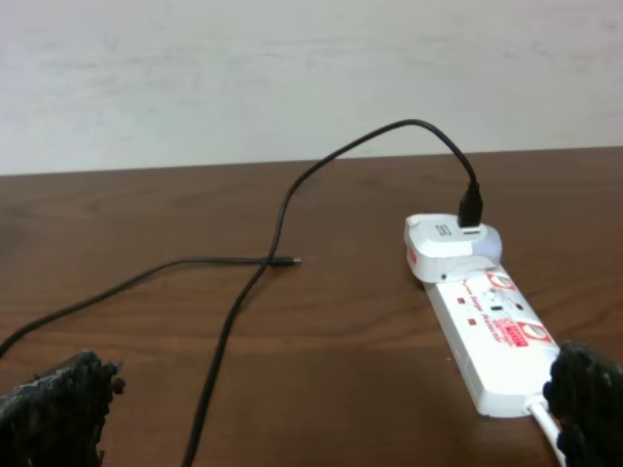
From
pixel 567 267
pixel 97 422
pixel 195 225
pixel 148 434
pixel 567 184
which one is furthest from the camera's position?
pixel 567 184

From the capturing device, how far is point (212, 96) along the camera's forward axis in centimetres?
56.1

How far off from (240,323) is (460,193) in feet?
1.001

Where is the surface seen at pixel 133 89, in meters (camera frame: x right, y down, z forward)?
(-0.221, -0.179, 0.551)

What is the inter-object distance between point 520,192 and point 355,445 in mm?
378

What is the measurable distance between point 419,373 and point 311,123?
14.96 inches

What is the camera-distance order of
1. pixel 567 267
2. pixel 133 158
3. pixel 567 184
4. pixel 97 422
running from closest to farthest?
pixel 97 422 → pixel 567 267 → pixel 567 184 → pixel 133 158

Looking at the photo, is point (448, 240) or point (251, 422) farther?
point (448, 240)

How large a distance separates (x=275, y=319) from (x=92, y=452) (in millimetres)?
265

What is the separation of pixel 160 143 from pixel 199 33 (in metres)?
0.150

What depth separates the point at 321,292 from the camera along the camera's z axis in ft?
1.238

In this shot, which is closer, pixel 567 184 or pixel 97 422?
pixel 97 422

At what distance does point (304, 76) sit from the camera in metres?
0.553

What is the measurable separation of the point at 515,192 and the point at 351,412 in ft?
1.173

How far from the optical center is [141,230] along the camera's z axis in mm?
478

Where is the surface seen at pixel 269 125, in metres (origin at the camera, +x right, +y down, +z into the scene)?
(-0.055, -0.142, 0.583)

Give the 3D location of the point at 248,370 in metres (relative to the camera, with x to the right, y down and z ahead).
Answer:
(-0.044, 0.095, 0.311)

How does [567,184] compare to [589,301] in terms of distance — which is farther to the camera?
[567,184]

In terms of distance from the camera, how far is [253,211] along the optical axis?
50.2cm

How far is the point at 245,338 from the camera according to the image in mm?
335

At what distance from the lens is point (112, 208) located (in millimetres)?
521

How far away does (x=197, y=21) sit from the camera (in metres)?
0.515

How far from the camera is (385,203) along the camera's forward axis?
1.653 ft
